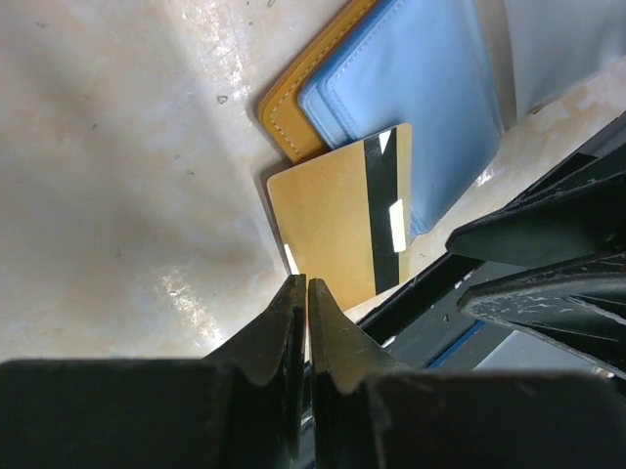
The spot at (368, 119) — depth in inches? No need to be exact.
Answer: 5
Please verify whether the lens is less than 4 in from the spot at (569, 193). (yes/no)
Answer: No.
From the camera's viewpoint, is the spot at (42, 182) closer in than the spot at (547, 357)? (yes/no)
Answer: Yes.
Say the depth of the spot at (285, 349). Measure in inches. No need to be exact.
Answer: 3
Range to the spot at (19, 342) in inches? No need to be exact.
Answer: 5
